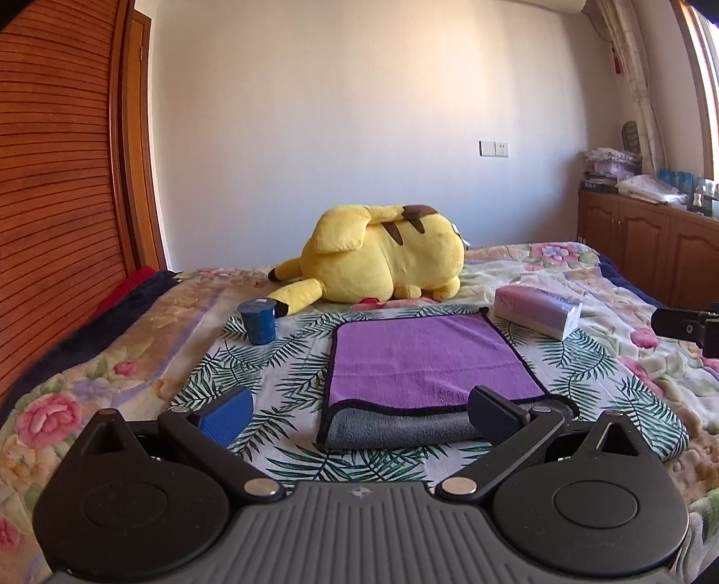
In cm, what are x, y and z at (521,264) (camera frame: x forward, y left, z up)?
(91.0, -47.1, 13.9)

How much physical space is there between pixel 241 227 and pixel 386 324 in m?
1.352

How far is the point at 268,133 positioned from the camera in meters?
1.460

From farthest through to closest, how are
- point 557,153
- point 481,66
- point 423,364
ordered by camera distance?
point 557,153, point 481,66, point 423,364

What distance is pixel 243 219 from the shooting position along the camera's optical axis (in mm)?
1631

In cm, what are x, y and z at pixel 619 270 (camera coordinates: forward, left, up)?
(129.5, -127.2, 20.6)

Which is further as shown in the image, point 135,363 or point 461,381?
point 135,363

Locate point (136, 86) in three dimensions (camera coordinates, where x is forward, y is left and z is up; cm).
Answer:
(116.9, 121.6, 120.7)

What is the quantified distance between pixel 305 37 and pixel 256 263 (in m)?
1.265

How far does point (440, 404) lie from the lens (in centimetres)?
36.7

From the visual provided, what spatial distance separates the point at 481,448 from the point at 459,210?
153.2 centimetres

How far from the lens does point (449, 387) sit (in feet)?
1.280

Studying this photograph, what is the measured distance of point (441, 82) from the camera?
136.9 centimetres

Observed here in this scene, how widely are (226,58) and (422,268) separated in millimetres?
1599

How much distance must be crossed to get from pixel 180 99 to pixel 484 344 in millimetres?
1881

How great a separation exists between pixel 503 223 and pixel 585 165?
0.665 m

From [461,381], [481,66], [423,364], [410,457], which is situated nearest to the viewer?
[410,457]

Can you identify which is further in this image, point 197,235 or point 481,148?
point 197,235

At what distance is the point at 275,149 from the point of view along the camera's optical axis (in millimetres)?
1495

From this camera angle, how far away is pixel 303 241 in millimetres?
1690

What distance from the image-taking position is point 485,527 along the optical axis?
0.155ft

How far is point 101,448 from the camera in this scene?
6.9cm

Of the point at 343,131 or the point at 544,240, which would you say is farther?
the point at 544,240
